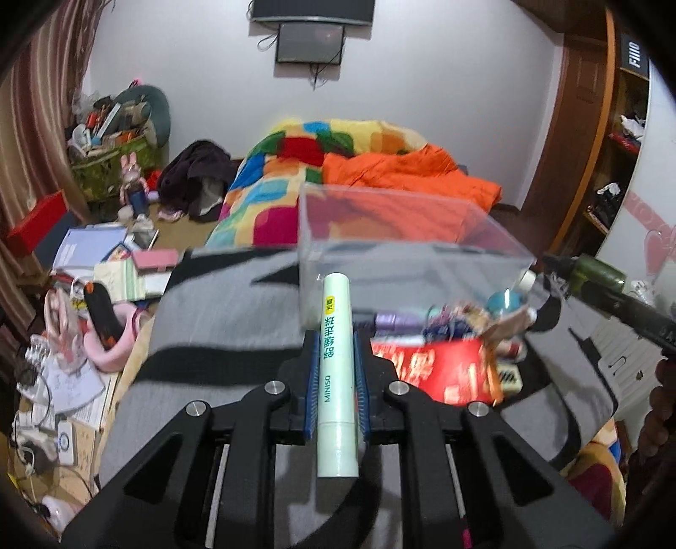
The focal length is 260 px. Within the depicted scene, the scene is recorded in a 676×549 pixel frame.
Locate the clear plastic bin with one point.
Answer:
(406,237)

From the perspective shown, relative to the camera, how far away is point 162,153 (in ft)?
4.440

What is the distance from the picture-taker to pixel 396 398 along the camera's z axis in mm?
73

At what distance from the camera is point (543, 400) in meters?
0.166

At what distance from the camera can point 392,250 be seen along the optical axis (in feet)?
1.155

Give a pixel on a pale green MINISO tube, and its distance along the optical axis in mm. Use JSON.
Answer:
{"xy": [335, 363], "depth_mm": 102}

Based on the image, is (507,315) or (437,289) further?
(437,289)

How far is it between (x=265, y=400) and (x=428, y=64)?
1.982 metres

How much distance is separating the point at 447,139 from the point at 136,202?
2006mm

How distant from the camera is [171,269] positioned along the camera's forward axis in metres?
0.609

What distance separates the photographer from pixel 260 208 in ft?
1.831

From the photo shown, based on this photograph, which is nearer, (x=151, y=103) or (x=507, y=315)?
(x=507, y=315)

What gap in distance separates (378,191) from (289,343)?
226mm

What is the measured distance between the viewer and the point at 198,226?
0.810 m

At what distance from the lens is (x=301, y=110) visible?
145.4 centimetres

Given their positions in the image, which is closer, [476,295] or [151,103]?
[476,295]

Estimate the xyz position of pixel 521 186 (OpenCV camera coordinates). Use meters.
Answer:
(1.795, -0.852, 1.978)

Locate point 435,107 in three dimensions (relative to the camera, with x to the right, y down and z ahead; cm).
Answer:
(69.6, -118.7, 148.7)

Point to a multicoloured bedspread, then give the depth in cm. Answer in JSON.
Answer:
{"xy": [296, 169], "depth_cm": 73.9}

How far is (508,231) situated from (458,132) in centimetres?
102.4
